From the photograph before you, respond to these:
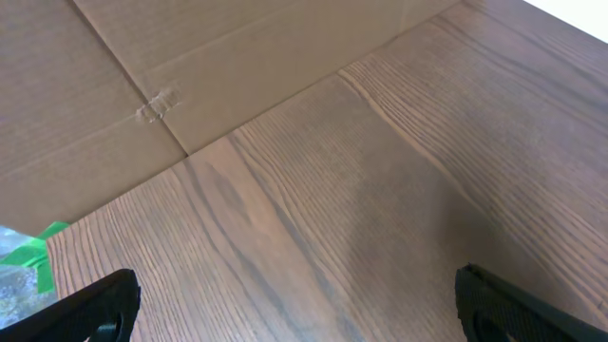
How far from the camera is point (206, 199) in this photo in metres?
0.39

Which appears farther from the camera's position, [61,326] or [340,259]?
[340,259]

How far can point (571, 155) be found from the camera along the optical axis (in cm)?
37.3

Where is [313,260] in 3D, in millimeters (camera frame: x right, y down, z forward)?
(8, 99, 342)

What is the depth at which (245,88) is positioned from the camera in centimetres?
39.7

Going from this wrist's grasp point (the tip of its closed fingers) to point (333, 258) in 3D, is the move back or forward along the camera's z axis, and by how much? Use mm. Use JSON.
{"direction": "forward", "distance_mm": 245}

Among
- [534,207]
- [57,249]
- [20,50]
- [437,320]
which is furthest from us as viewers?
[57,249]

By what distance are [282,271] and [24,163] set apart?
11.18 inches

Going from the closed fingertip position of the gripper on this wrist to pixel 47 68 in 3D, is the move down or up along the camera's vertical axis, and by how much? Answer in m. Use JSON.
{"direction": "up", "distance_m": 0.120}

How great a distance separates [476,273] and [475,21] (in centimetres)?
55.4

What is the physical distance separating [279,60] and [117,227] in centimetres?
29.5

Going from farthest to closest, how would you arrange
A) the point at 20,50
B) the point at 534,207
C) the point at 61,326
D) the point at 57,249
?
the point at 57,249
the point at 534,207
the point at 20,50
the point at 61,326

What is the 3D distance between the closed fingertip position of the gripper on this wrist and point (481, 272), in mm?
50

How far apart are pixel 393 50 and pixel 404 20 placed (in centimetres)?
4.8

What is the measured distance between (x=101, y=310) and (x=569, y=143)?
49.1 cm

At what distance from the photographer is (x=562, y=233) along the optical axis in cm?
33.0

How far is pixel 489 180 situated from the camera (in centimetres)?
36.8

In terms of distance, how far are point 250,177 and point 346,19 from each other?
0.25 meters

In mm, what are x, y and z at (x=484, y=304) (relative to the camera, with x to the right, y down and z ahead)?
(46, 35, 79)

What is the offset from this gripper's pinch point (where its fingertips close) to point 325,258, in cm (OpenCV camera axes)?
(2.2, 6.3, 24.6)

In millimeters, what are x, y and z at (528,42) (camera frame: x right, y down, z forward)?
(342, -199, 469)

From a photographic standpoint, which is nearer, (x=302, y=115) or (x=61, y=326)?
(x=61, y=326)

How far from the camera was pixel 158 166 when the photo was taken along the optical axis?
1.349 ft

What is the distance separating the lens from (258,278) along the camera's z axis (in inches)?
13.33

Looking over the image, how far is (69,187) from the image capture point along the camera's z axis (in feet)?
1.17

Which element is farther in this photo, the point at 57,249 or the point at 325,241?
the point at 57,249

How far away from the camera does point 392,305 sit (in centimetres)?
31.2
